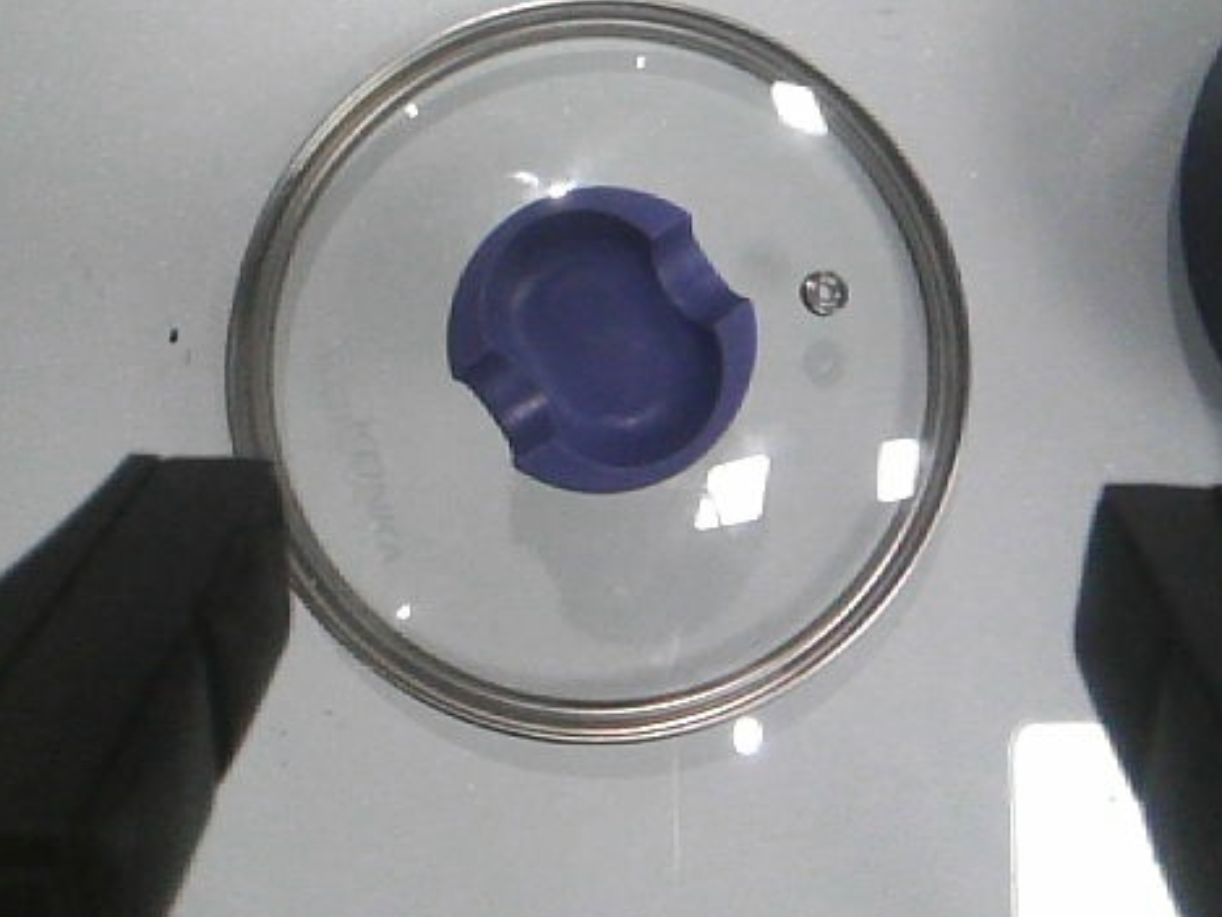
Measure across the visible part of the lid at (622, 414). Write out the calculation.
Physical size: about 17.6 cm
Endpoints: (455, 29), (750, 706)
Apparent size = sqrt((750 - 455)^2 + (706 - 29)^2) = 738 px
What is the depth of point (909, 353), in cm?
31.4
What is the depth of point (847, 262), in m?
0.32
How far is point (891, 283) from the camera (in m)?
0.32
